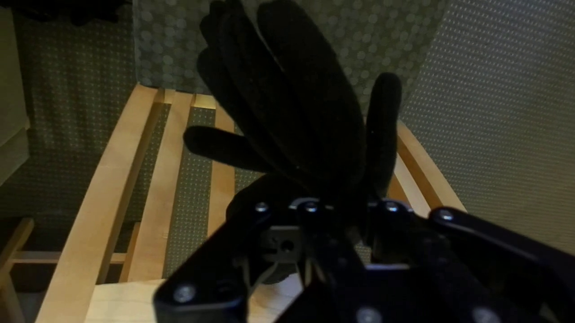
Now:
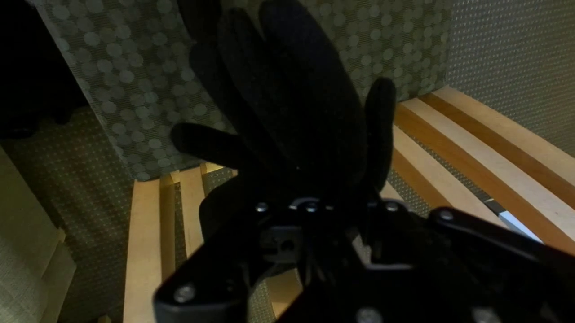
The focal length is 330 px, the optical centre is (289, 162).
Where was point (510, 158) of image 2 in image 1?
[416, 178]
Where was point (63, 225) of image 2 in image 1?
[31, 116]
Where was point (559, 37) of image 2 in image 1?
[518, 143]
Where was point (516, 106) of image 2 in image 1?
[464, 185]
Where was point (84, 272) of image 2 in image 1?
[30, 168]
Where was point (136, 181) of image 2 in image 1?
[139, 84]
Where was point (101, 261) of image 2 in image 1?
[51, 165]
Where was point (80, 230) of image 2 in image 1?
[45, 128]
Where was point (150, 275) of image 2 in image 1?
[128, 143]
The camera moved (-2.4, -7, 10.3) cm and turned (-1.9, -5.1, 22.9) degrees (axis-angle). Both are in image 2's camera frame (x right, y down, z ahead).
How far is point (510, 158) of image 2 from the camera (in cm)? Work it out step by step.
In image 1: (416, 178)
Lens distortion: small
Corrected for the turn = (416, 178) rotated by (1.9, 5.1, -22.9) degrees = (444, 109)
Shift in x = 444 - 510 = -66 px
Pixels from centre = 444 - 289 = 155 px
Depth = (focal length × move right - pixels from centre × move ahead) / shift = (330 × (-2.4) - 155 × 10.3) / (-66) = (-792 - 1596.5) / (-66) = -2388.5 / (-66) = 36.2 cm
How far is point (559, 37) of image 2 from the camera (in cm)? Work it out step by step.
In image 1: (518, 143)
Lens distortion: small
Corrected for the turn = (518, 143) rotated by (1.9, 5.1, -22.9) degrees = (535, 30)
Shift in x = 535 - 559 = -24 px
Pixels from centre = 535 - 289 = 246 px
Depth = (focal length × move right - pixels from centre × move ahead) / shift = (330 × (-2.4) - 246 × 10.3) / (-24) = (-792 - 2533.8) / (-24) = -3325.8 / (-24) = 138.6 cm
